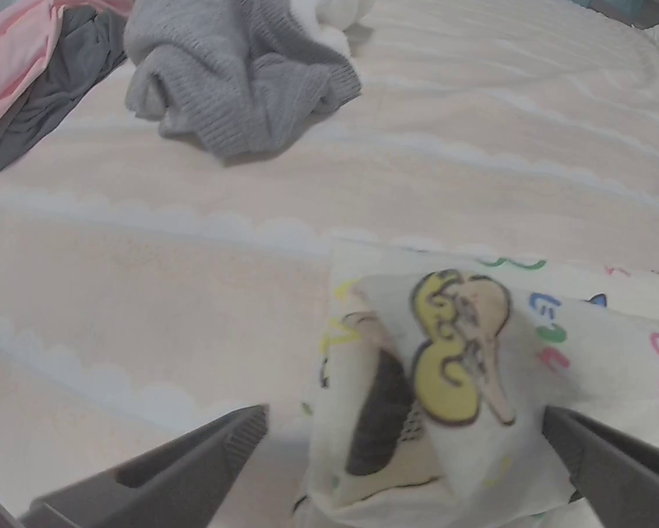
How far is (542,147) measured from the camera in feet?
0.53

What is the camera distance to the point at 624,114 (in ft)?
0.64

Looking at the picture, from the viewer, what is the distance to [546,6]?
1.475 feet

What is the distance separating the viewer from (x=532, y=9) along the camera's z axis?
403 mm

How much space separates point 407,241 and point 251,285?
0.07 m

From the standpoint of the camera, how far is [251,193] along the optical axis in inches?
5.84

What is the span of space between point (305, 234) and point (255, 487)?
0.10m

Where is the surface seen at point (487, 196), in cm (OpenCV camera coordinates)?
(8.2, -3.6, 14.2)

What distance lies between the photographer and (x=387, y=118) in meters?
0.18

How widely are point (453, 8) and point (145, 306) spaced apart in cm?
49.9

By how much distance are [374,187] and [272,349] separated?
0.294 feet

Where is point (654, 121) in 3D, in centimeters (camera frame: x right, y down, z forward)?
(35.8, -17.1, 19.3)

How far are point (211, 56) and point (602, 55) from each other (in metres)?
0.57

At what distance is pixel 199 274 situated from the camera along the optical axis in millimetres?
128

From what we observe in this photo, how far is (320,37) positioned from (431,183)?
4.64 inches

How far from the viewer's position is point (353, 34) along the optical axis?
0.822 feet

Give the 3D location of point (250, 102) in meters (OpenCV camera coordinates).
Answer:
(-0.040, -0.075, 0.135)

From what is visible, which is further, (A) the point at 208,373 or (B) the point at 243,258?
(B) the point at 243,258

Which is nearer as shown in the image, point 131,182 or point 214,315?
point 214,315

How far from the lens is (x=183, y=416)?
10.0cm

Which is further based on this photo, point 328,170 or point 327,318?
point 328,170

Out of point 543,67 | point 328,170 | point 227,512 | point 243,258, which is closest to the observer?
point 227,512

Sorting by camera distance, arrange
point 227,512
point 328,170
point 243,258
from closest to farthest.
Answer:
point 227,512
point 243,258
point 328,170
